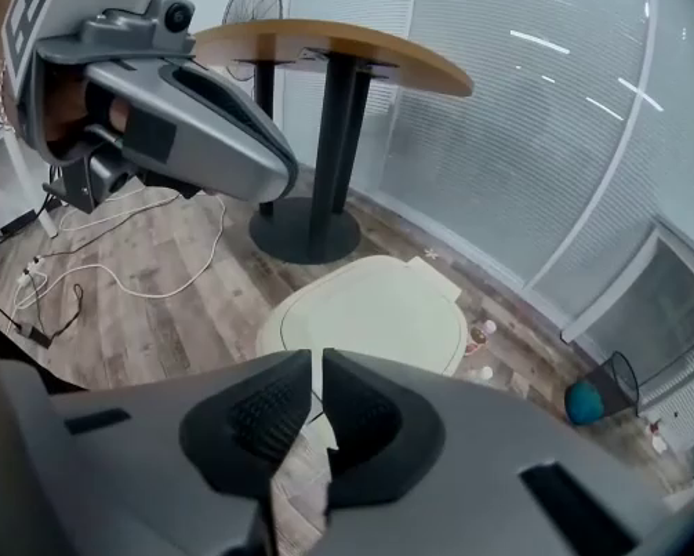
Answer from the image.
Can you tell how far point (291, 199) is from the camera, in centimeters? Tell me briefly.
Answer:
About 110.1 centimeters from the camera.
What is the depth value of point (382, 135), in centimeters? Tell me briefly.
Answer:
Somewhere near 105.8 centimeters.
So how far away from us is point (447, 243) in this picture, in centimeters? Tell me briefly.
Answer:
About 115.4 centimeters from the camera.
What's the depth of point (472, 269) in this frame, in centimeters? Tell me briefly.
Answer:
About 106.8 centimeters from the camera.
Depth reading at point (407, 127), in centimeters? Tell me briefly.
Answer:
95.3 centimeters from the camera.
